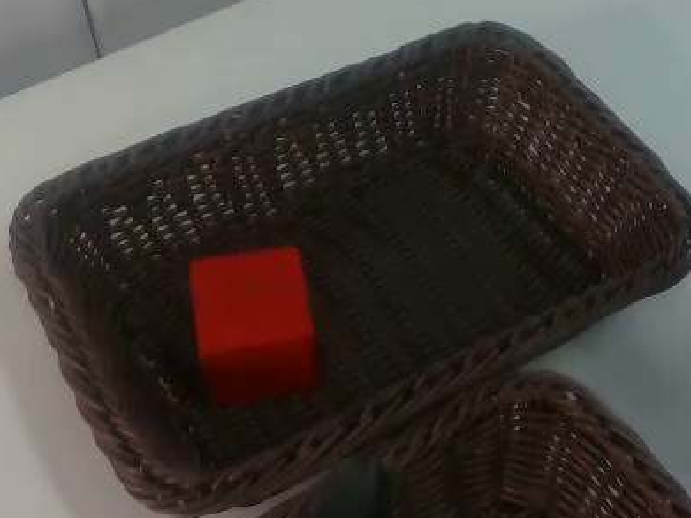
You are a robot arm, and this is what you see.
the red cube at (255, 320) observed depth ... 473 mm
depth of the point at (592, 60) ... 672 mm
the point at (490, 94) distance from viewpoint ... 594 mm
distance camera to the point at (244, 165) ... 555 mm
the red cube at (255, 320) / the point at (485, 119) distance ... 202 mm
